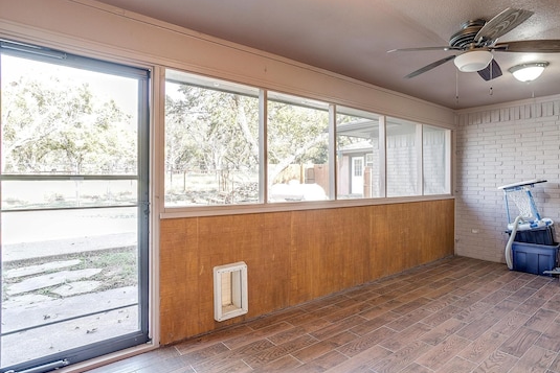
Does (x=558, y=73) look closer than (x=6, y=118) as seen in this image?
No

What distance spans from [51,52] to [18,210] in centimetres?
106

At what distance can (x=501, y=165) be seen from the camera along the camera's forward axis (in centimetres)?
492

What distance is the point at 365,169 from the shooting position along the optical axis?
165 inches

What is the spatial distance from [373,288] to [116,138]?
3191 mm

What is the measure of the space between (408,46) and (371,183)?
1866 mm

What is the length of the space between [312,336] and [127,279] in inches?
61.9

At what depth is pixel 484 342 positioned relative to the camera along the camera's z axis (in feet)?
8.39

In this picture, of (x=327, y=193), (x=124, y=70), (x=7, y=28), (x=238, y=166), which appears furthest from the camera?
(x=327, y=193)

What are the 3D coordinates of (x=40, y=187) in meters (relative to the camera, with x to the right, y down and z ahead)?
(-1.60, 0.00, 2.27)

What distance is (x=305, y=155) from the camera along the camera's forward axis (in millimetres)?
3533

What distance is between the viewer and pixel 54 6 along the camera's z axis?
219cm

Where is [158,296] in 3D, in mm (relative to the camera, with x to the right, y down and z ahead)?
(-945, 861, 2604)

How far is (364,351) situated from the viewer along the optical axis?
2481 mm

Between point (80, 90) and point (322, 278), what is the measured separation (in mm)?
2845

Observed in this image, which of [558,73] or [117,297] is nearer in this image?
[117,297]

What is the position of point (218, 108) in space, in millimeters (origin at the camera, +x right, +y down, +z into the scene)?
(-558, -722, 2963)

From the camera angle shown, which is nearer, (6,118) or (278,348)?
(6,118)

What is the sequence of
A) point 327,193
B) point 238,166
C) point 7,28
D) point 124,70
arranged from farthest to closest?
point 327,193
point 238,166
point 124,70
point 7,28

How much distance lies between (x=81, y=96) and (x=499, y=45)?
3.06 m

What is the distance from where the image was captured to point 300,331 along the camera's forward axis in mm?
2835

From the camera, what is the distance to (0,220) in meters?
2.15

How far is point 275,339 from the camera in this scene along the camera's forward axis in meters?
2.71
